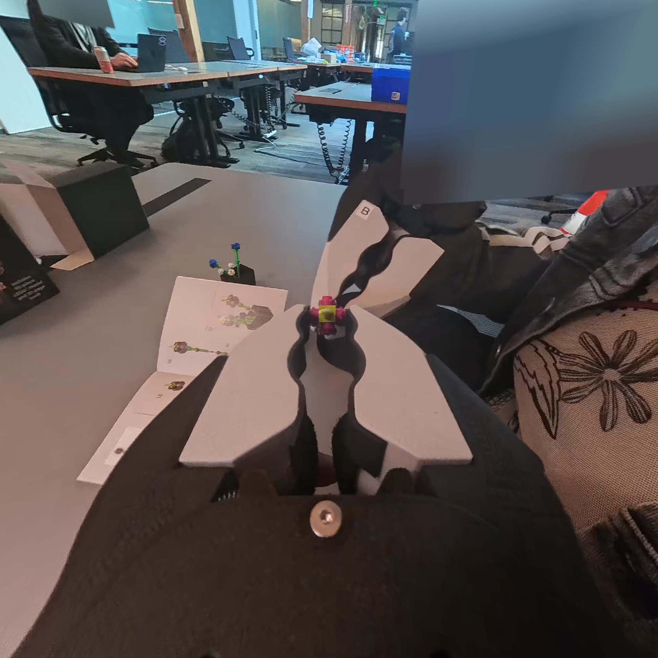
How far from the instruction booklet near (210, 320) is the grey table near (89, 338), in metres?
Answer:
0.148 m
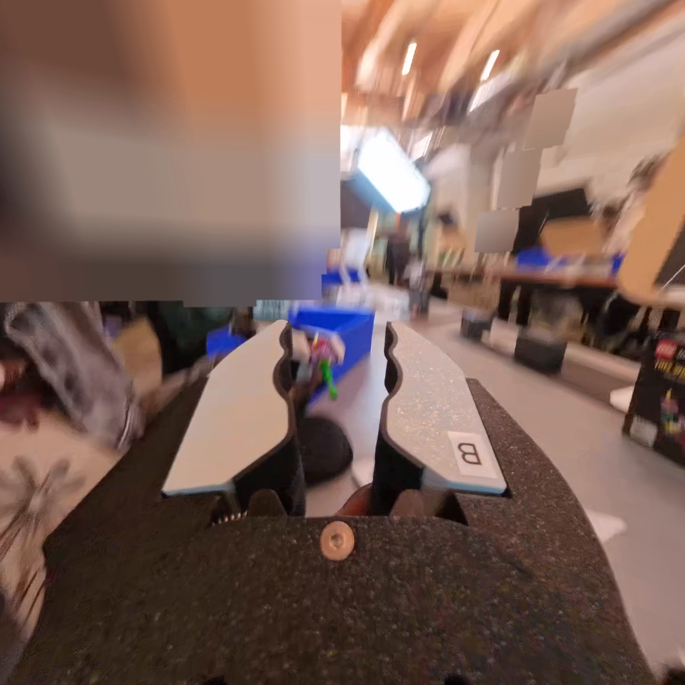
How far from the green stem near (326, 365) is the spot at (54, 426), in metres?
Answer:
0.189 m
